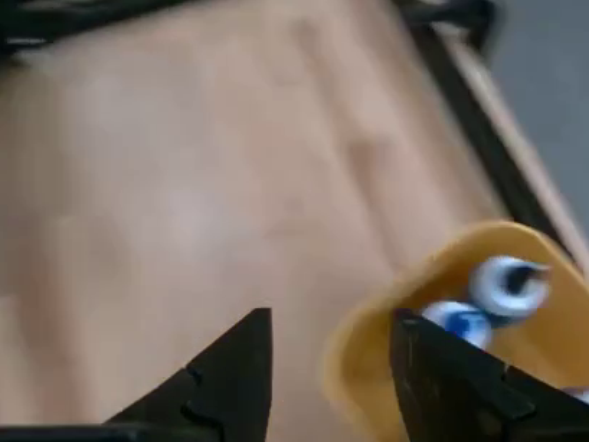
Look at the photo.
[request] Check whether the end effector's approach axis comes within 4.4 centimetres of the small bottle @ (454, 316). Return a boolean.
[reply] False
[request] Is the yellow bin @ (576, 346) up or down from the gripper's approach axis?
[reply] It's down in the gripper's frame.
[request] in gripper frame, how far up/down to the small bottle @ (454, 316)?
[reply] Shift 4.7 centimetres down.
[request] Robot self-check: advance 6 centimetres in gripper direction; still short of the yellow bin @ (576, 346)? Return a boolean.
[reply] True
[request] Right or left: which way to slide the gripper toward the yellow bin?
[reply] From what I can see, right.
